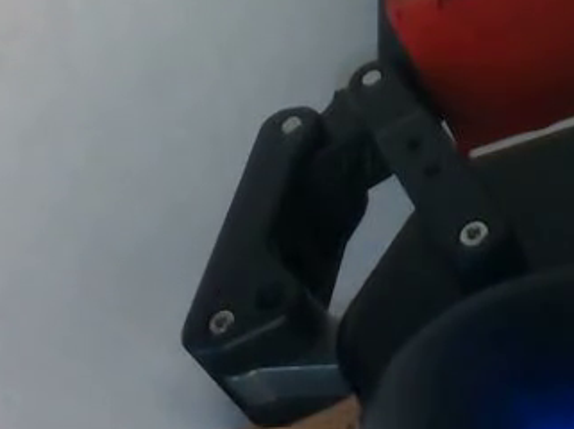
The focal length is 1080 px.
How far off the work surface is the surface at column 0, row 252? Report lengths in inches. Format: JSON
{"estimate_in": 0.0}
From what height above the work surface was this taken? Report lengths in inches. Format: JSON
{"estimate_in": 10.4}
